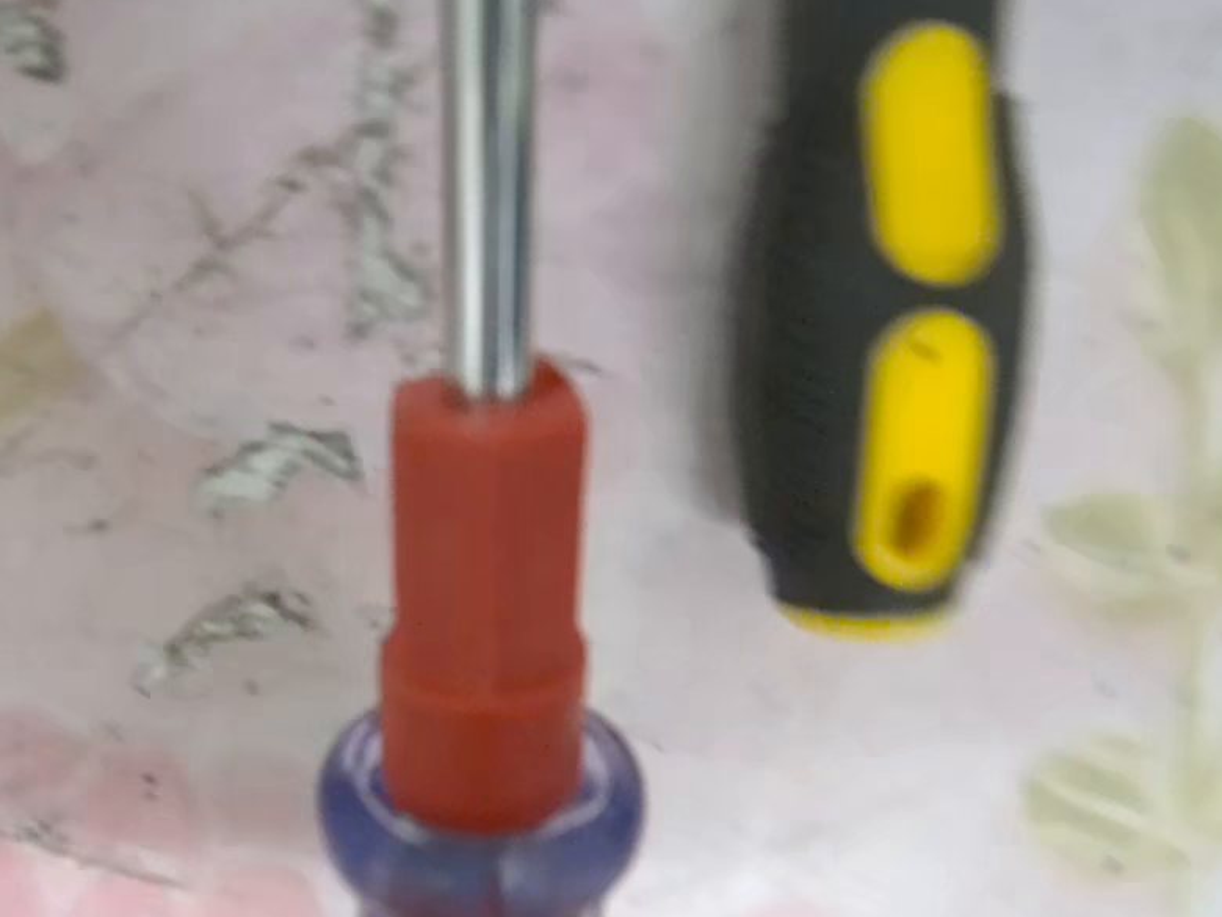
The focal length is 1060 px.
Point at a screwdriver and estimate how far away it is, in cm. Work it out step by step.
Location: (890, 224)
Edges: (766, 138), (1016, 159)
Apparent size = √((1016 − 766)² + (159 − 138)²) = 251 px
True size ≈ 2.1 cm
Distance from the camera = focal length × true size / apparent size = 1060 × 2.1 / 251 = 8.9 cm
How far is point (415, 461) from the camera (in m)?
0.066
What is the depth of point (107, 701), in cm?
12.2
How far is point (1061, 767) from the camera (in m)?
0.133
